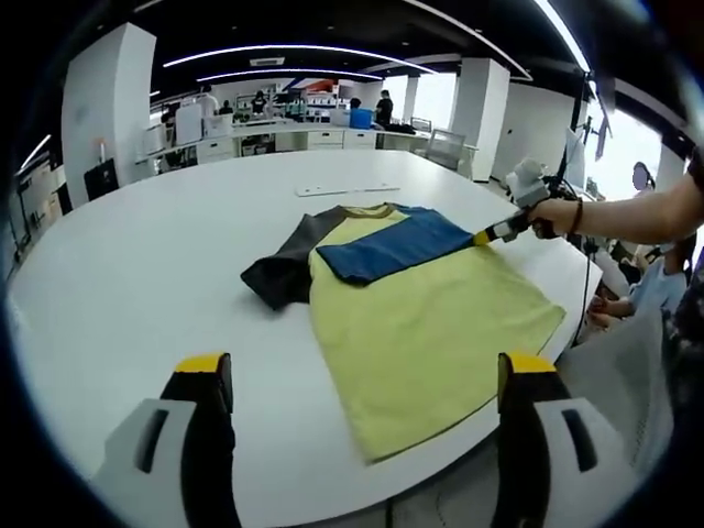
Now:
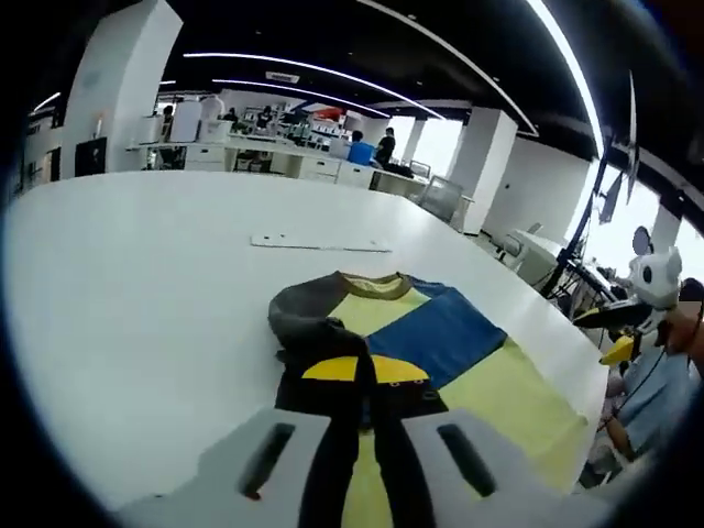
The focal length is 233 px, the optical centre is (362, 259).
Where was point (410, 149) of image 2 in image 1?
[409, 106]
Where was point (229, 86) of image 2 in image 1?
[214, 81]
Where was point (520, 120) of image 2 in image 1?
[511, 66]
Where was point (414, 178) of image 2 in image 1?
[416, 134]
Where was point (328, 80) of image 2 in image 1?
[314, 55]
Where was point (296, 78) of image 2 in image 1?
[281, 60]
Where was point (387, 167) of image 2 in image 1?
[389, 128]
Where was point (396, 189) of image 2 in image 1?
[401, 146]
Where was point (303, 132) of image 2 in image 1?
[299, 109]
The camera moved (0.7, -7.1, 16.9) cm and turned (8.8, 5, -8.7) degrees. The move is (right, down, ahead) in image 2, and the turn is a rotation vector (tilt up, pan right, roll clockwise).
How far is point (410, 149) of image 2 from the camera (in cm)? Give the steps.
Match in image 1: (409, 106)
Lens distortion: too large to triangulate
Depth ≈ 600.7 cm
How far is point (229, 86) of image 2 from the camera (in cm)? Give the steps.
Match in image 1: (214, 81)
Lens distortion: too large to triangulate
Depth ≈ 427.5 cm
